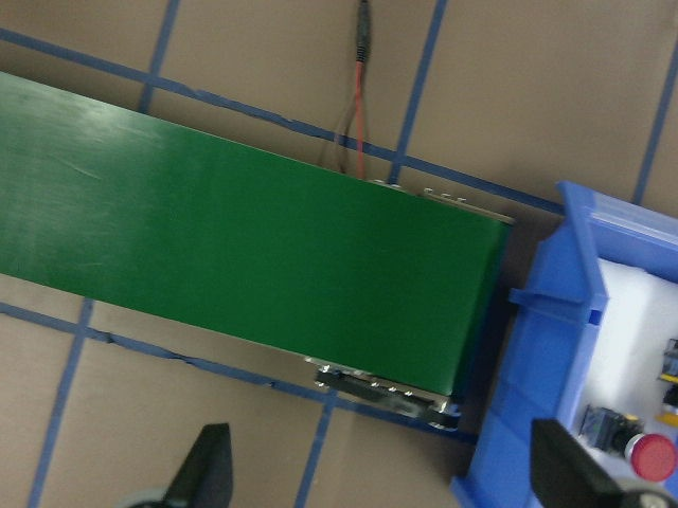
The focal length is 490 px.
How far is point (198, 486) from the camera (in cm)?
11.4
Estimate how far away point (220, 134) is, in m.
0.45
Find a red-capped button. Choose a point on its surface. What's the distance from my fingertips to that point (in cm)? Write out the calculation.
Where the fingertips would meet: pixel (377, 431), depth ≈ 16.0 cm
Red-capped button: pixel (653, 455), depth ≈ 38.2 cm
Forward = object depth − fingertip depth = 38.2 − 16.0 = 22.2 cm
Right of the fingertips ≈ 23.2 cm
Down from the fingertips ≈ 10.0 cm
Distance = √(forward² + right² + down²) = √(22.2² + 23.2² + 10.0²) = 33.6 cm
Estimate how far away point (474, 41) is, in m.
0.47
